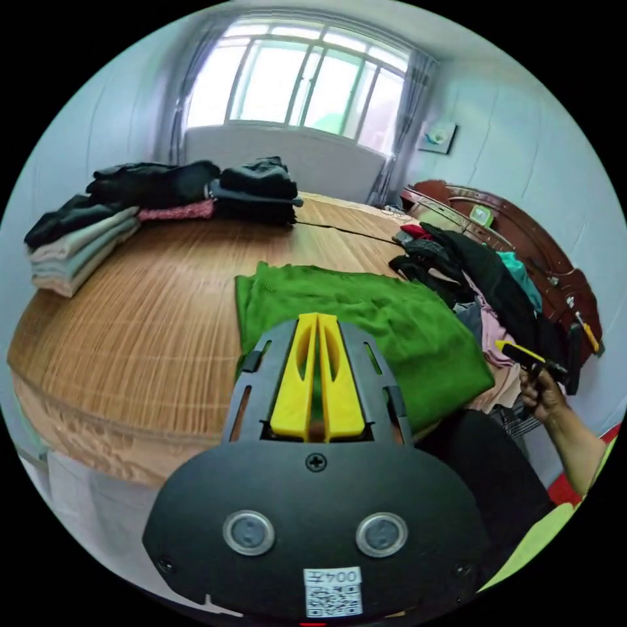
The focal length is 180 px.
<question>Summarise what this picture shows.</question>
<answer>A fisheye view from a gripper shows a bedroom where clothes are being sorted on a bed, with a green garment in front of the gripper.</answer>
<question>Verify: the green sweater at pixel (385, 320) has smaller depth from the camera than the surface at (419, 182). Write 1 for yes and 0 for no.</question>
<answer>1</answer>
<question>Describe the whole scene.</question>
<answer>A gripper with yellow fingers is held over a bed with a striped, wood-coloured surface, where a green garment is laid out. Stacks of folded dark and light clothes sit on the left, and a loose heap of clothes lies on the right near a dark reddish-brown headboard. A window with grey curtains is at the back, and a person's hand holding a black and yellow device is on the right.</answer>
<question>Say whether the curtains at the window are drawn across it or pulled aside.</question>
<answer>The curtains are pulled aside to the edges of the window.</answer>
